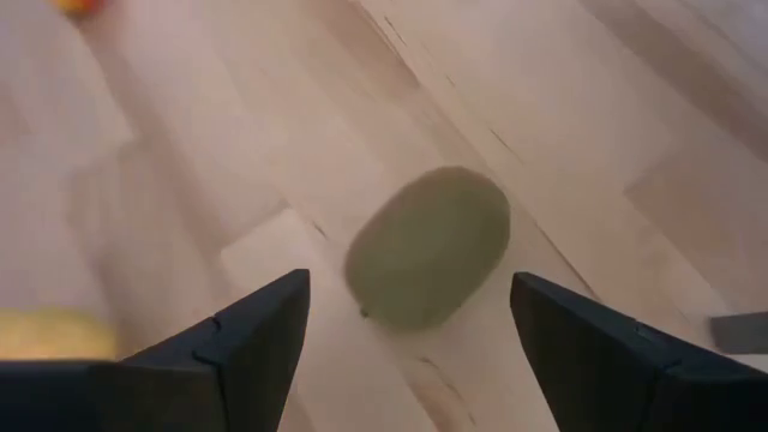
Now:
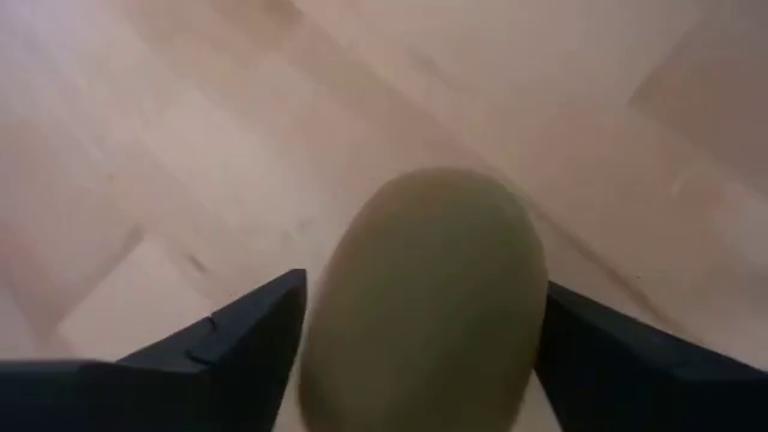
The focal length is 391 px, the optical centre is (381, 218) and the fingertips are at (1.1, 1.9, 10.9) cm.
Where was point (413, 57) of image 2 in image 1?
[486, 124]
